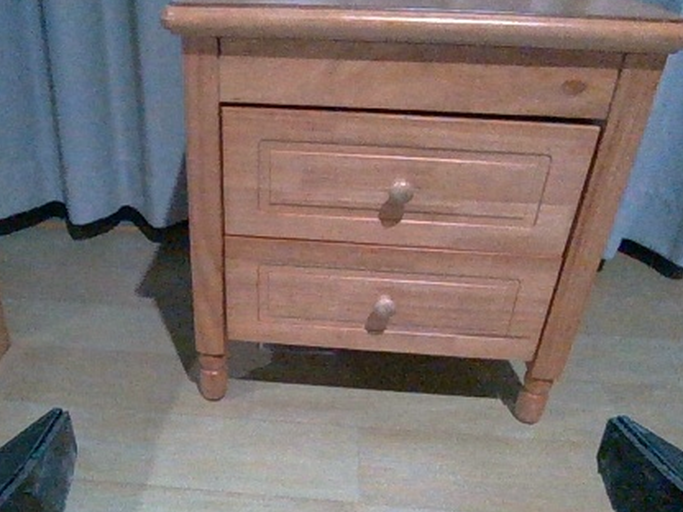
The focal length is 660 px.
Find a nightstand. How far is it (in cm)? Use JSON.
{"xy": [412, 140], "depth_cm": 63.4}
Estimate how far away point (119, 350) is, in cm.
94.8
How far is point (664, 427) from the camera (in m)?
0.82
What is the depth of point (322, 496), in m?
0.73
